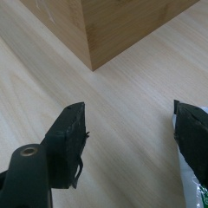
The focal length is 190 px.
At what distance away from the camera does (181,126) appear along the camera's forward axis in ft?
0.298

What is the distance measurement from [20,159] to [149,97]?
4.19 inches

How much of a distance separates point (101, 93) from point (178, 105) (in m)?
0.068

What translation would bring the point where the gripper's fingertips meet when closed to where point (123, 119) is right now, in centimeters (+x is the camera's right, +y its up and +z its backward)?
(0.0, -0.5, -2.7)

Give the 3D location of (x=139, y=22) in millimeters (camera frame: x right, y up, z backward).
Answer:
(30, 68, -154)

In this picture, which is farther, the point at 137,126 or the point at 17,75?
the point at 17,75

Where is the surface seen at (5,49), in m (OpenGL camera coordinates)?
(-0.089, 0.049, -0.176)

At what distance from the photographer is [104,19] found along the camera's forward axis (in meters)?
0.125

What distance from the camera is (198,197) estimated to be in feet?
0.365

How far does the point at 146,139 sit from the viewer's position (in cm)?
13.1

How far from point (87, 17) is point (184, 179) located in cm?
11.8

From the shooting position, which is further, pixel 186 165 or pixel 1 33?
pixel 1 33

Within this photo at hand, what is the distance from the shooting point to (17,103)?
5.85 inches

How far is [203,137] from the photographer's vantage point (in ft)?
0.236

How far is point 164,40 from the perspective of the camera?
17.3 cm

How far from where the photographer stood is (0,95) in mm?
153

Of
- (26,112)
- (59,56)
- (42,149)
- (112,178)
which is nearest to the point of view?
(42,149)

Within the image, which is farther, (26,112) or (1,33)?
(1,33)

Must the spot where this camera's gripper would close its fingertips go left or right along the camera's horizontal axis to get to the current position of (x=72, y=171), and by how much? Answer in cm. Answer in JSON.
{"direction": "left", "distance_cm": 2.8}

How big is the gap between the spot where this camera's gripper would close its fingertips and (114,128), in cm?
2.7

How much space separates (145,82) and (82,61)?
0.057m

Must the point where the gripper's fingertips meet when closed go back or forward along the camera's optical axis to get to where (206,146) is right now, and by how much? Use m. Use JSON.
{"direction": "back", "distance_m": 0.042}

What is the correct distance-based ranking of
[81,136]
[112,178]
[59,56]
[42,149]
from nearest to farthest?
[42,149]
[81,136]
[112,178]
[59,56]

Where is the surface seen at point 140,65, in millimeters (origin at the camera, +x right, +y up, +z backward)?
(32, 33, -161)

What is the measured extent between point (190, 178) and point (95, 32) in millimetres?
114

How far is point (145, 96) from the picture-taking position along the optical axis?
0.146 m
